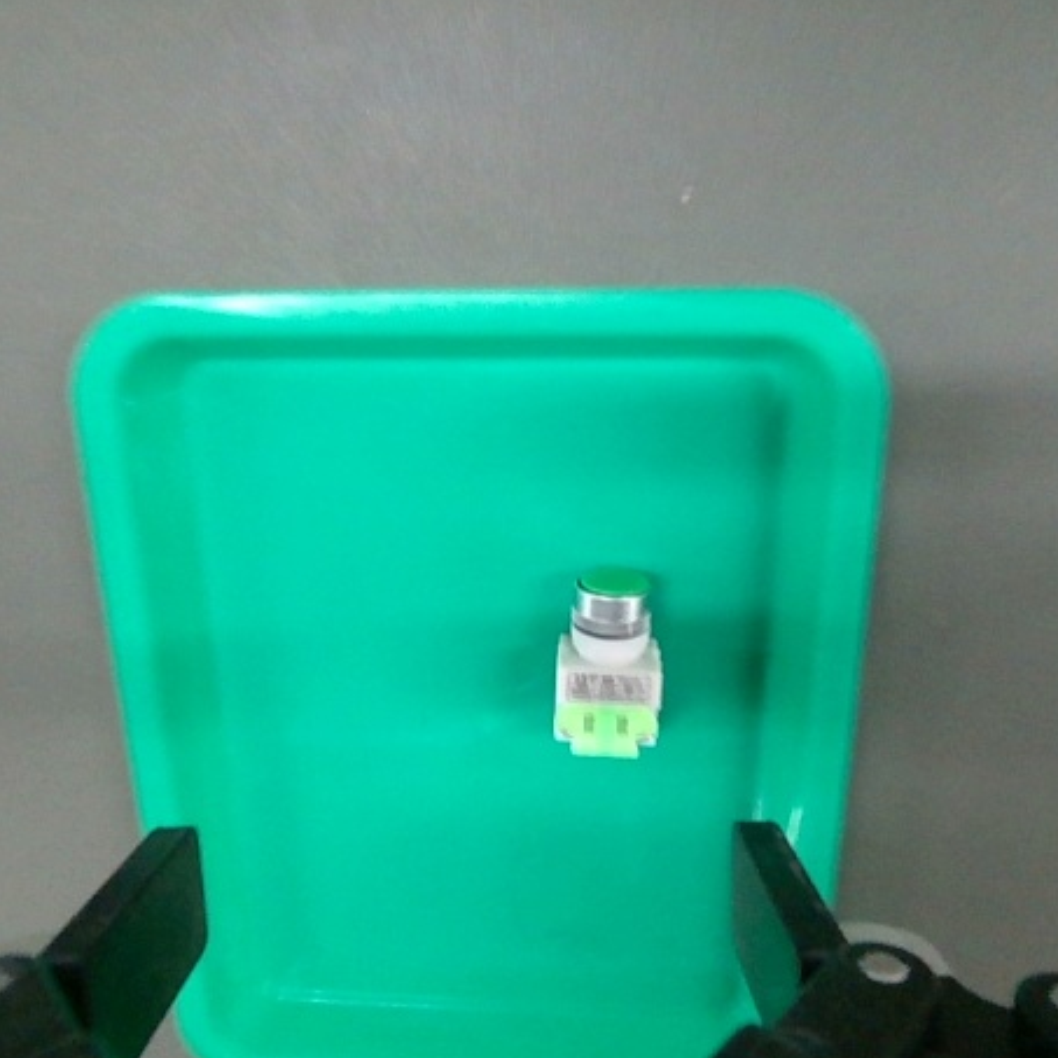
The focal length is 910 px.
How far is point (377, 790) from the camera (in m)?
0.369
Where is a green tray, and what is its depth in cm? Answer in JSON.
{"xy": [358, 557], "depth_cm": 33.8}
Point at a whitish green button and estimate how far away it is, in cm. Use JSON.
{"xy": [613, 673], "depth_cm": 31.6}
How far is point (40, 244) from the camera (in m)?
0.313
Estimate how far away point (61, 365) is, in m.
0.325
